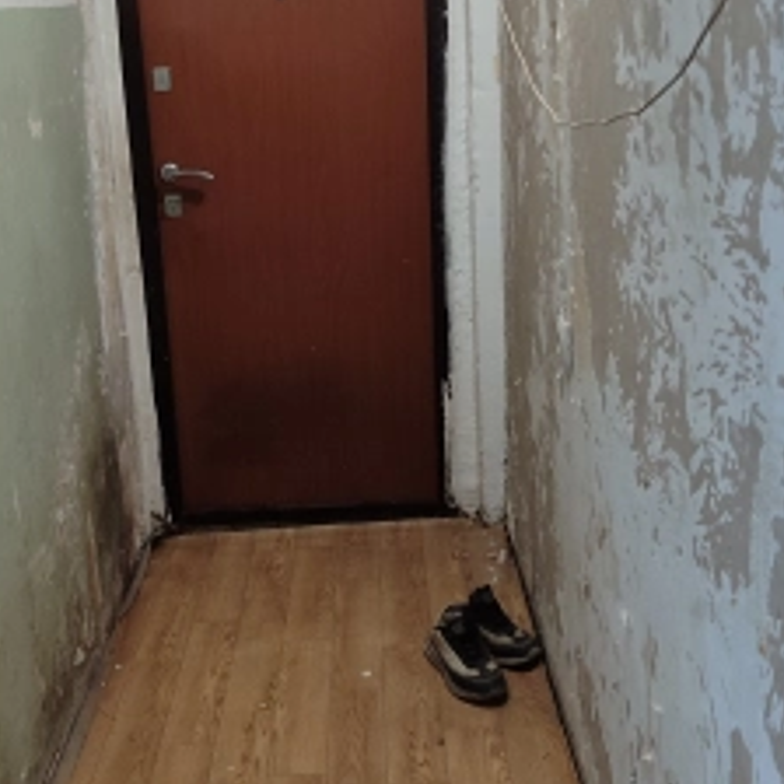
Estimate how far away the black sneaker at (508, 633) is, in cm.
271.4
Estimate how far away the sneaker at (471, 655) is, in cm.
260.6
